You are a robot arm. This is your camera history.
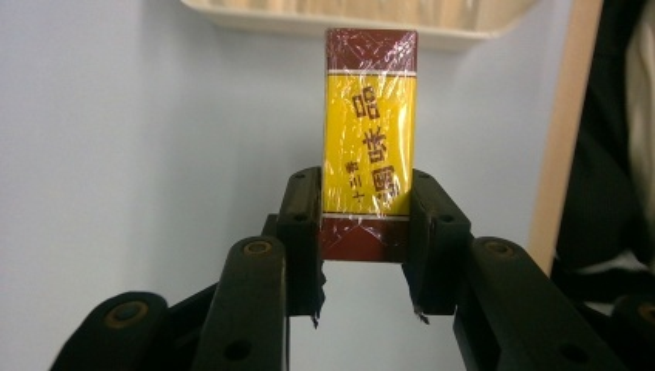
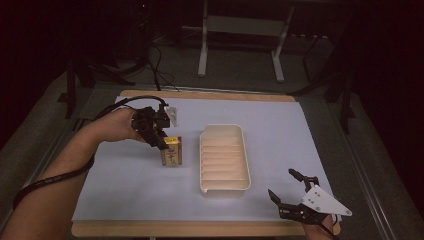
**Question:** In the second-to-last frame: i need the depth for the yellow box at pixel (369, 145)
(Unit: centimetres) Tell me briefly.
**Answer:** Approximately 9.1 centimetres.

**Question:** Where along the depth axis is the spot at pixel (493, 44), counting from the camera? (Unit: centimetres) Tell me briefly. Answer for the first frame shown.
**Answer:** Roughly 26.0 centimetres.

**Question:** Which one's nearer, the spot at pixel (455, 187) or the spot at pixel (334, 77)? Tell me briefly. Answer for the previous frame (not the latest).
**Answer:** The nearer one is the spot at pixel (334, 77).

